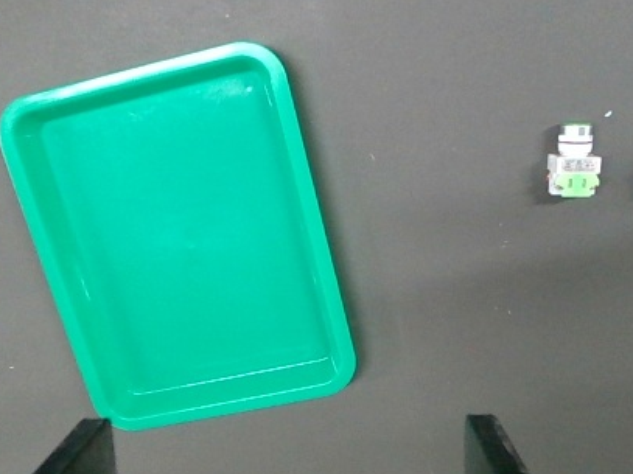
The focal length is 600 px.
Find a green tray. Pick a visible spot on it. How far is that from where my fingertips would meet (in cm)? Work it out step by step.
Where the fingertips would meet: pixel (291, 456), depth ≈ 16.4 cm
Green tray: pixel (160, 176), depth ≈ 55.6 cm
Ahead = object depth - fingertip depth = 55.6 - 16.4 = 39.2 cm
Right of the fingertips ≈ -14.5 cm
Down from the fingertips ≈ -11.1 cm
Total distance = √(ahead² + right² + down²) = √(39.2² + (-14.5)² + (-11.1)²) = 43.2 cm
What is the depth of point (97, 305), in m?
0.59
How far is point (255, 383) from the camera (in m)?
0.59
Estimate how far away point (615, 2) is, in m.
0.50
